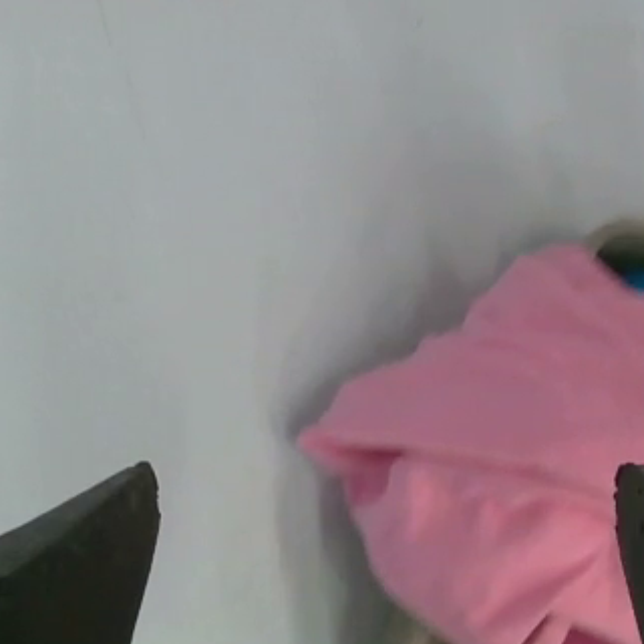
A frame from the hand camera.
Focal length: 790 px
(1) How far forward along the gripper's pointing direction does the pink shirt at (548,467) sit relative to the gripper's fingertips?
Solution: To be level with the pink shirt at (548,467), the gripper must still advance 4.5 in.
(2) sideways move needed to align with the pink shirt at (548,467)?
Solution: Compared with the fingertips, the pink shirt at (548,467) sits off to the side by 2.8 in to the right.
